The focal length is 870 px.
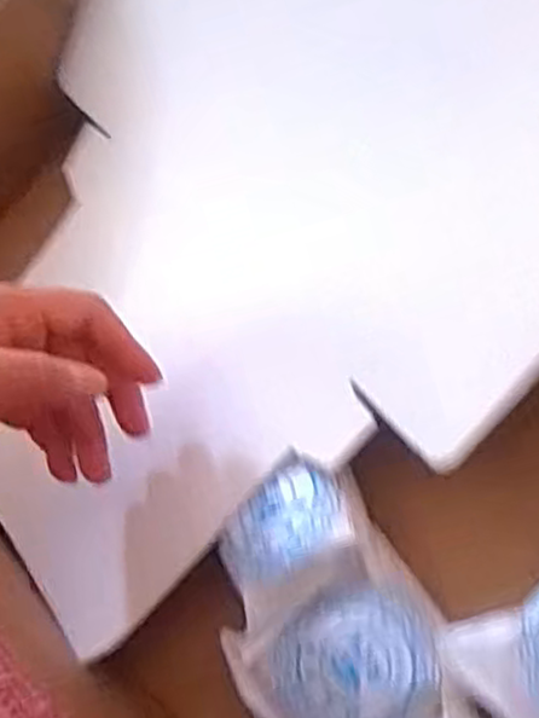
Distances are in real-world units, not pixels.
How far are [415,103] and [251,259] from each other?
4.53 inches

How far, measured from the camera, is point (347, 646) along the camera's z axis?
0.347 m

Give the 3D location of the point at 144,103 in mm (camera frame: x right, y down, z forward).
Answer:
(-63, -130, 444)

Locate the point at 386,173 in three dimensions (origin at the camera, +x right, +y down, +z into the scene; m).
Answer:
(0.052, -0.083, 0.387)

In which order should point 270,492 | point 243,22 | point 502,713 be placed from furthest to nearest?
point 243,22
point 270,492
point 502,713

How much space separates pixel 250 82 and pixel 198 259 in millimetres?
90

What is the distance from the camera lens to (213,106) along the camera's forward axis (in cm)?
43.2

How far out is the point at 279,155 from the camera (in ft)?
1.391

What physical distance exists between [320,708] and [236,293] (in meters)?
0.201

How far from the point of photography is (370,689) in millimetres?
342

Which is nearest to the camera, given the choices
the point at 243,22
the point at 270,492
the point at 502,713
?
the point at 502,713

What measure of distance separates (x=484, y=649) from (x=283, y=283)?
19.3 cm

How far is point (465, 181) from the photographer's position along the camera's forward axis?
1.166ft

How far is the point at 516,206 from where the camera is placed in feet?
1.086

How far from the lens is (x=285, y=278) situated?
428 mm

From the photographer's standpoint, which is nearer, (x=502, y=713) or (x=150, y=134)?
(x=502, y=713)

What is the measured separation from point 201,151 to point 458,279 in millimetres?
160

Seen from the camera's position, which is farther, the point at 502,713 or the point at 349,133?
the point at 349,133

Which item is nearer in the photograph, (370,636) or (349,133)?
(370,636)

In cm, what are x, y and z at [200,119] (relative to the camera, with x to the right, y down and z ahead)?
(-3.5, -12.0, 43.7)

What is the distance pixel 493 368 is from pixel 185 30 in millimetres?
227

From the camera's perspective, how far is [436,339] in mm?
358

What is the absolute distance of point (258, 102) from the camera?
16.60 inches
